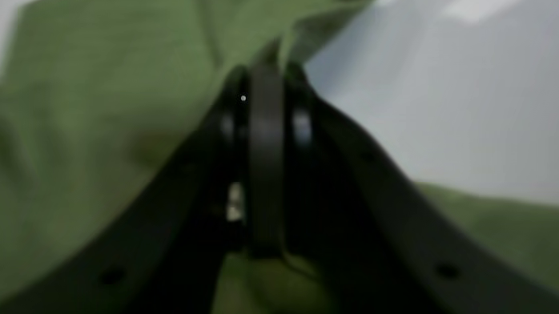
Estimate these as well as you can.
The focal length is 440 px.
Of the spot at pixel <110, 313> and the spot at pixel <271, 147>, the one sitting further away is the spot at pixel <271, 147>.
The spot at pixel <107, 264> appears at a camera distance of 6.2 cm.
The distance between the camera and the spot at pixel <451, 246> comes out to 6.4 cm.
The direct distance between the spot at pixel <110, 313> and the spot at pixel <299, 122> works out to 5.7 cm.
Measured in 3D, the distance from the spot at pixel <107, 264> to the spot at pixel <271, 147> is 4.3 cm.
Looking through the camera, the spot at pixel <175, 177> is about 8.2 cm away.
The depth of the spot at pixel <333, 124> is 9.6 cm.
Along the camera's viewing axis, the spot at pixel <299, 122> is 9.7 cm out.
